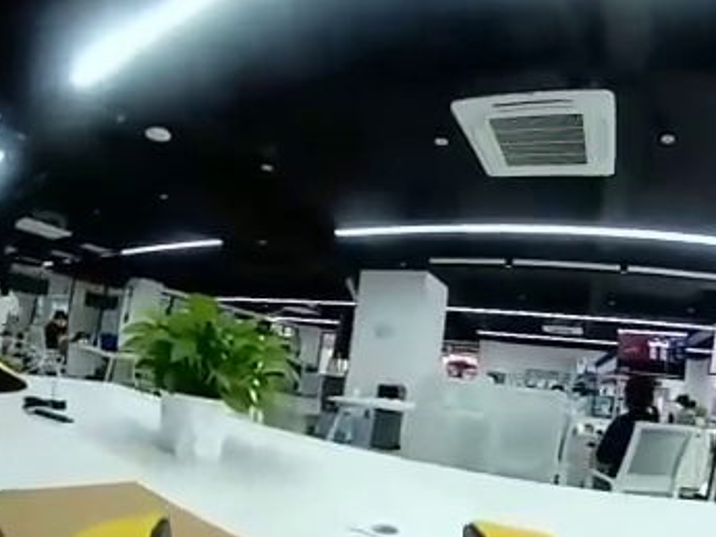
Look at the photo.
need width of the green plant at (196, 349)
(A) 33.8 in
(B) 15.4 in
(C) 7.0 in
(C) 7.0 in
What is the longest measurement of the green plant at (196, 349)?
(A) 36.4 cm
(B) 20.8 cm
(A) 36.4 cm
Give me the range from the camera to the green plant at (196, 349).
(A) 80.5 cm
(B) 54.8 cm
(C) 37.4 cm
(A) 80.5 cm
